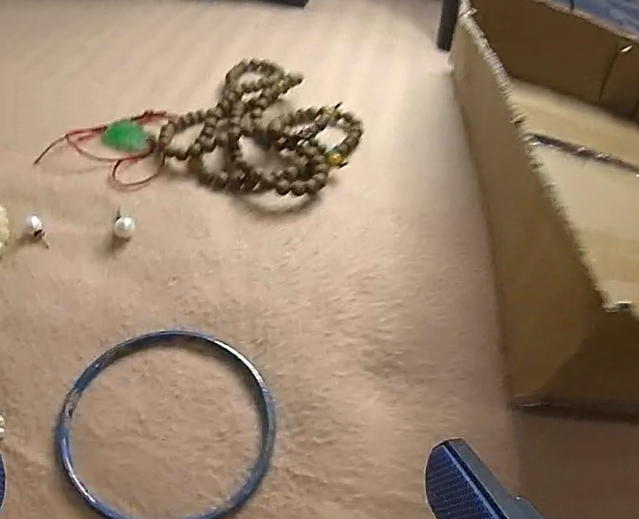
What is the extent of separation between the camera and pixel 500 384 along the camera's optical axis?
17.2 cm

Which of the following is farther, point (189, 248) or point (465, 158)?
point (465, 158)

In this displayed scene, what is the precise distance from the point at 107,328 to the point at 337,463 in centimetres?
9.4

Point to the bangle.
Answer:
(165,429)

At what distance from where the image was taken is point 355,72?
1.009 ft

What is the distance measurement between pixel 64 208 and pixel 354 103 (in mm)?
169

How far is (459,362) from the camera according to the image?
0.18 metres

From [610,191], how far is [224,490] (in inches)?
9.98

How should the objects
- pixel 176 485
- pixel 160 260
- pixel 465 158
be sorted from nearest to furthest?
pixel 176 485, pixel 160 260, pixel 465 158

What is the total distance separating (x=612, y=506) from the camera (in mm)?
145

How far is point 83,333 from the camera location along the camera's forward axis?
0.17 m

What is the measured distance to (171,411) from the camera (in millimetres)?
151

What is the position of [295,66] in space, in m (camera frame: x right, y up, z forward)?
(-0.011, 0.123, 0.304)

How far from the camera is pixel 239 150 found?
0.753 feet

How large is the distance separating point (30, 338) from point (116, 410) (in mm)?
47

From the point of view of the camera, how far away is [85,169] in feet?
0.73

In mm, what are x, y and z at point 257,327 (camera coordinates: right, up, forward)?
(-22, -24, 176)

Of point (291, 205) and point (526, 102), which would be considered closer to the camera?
point (291, 205)
